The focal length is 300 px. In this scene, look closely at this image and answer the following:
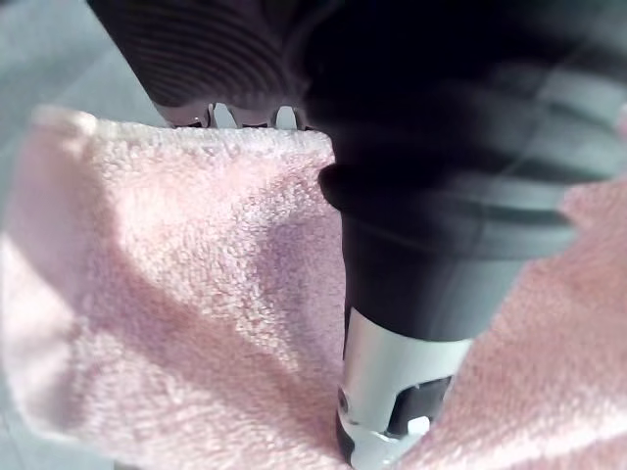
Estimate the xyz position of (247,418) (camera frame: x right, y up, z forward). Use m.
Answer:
(-0.021, -0.050, 0.085)

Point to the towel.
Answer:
[196, 293]

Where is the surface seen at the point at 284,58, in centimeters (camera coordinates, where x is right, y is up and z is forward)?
(-0.7, 3.7, 6.0)

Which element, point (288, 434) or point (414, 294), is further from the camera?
point (288, 434)

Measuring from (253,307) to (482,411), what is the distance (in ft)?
0.235

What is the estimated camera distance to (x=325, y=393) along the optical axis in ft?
0.288

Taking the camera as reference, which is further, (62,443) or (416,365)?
(62,443)

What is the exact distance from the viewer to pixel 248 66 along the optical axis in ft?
0.217

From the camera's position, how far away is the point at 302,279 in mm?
97

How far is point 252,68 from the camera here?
2.61 inches

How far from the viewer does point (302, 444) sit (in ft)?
0.275

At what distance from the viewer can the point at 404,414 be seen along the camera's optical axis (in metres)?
0.069

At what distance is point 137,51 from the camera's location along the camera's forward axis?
6.9 centimetres

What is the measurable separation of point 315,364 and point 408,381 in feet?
0.110

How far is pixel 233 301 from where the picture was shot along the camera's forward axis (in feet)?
0.306

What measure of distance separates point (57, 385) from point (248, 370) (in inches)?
2.28

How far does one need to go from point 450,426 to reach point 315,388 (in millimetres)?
38
